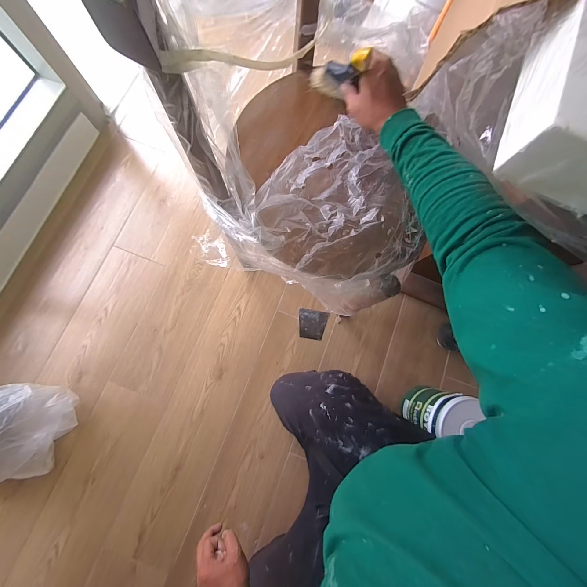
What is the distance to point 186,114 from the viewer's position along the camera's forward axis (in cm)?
26.7

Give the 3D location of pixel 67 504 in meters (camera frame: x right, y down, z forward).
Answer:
(-0.665, 0.619, 0.751)

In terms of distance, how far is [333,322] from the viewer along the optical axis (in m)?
0.884

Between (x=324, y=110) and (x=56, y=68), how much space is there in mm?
868

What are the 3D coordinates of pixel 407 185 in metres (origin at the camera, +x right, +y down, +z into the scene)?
(0.180, -0.170, 0.401)

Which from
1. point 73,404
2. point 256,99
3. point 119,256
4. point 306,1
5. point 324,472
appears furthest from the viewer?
point 119,256

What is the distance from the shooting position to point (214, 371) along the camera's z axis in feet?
2.738

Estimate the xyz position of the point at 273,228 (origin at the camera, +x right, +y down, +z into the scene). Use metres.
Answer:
(-0.031, -0.101, 0.398)

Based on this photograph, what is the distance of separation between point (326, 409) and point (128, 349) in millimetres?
661

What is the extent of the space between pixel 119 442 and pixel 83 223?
743mm

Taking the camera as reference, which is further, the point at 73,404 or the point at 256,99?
the point at 73,404

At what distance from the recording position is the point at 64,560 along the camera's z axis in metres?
0.721

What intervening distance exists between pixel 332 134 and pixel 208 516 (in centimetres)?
105.4

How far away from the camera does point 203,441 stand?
2.594 ft

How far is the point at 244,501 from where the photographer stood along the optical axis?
0.768 m

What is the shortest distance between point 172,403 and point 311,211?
73.0 cm

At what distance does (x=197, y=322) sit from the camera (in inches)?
33.66

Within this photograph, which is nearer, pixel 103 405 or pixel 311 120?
pixel 311 120

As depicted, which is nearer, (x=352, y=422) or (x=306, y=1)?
(x=306, y=1)

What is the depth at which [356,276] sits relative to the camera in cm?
44.9

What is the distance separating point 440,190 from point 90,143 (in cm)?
120.2

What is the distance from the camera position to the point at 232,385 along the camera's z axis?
0.827 m

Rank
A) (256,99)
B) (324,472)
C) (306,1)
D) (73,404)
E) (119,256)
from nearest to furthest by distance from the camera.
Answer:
(306,1) < (256,99) < (324,472) < (73,404) < (119,256)
